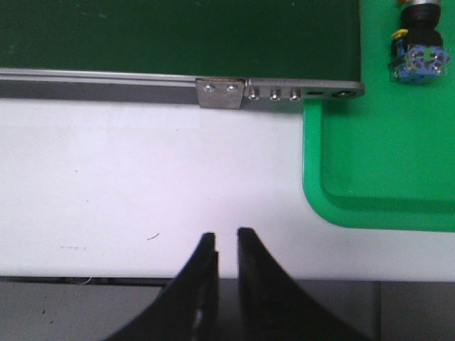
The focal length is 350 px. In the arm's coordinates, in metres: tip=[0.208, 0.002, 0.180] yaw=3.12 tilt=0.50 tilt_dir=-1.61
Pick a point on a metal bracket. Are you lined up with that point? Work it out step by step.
Metal bracket: at (217, 92)
Going straight down, the gripper lands at: (234, 258)
Gap right in the picture ≈ -0.008 m
Gap up in the picture ≈ 0.100 m
Picture right, in the arm's axes = (cos(yaw), sin(yaw)) = (cos(3.12), sin(3.12)) = (-1.000, 0.022)
Picture up, in the arm's axes = (-sin(yaw), cos(yaw)) = (-0.022, -1.000)
Move = gap right × picture right + gap up × picture up = -0.008 × (-1.000, 0.022) + 0.100 × (-0.022, -1.000) = (0.006, -0.100) m
Goal = tip + move = (0.208, 0.002) + (0.006, -0.100) = (0.214, -0.098) m
Length of the move = √(0.006² + (-0.100)²) = 0.100 m
Lined up (within 0.02 m)? 0.100 ≥ 0.02, so no
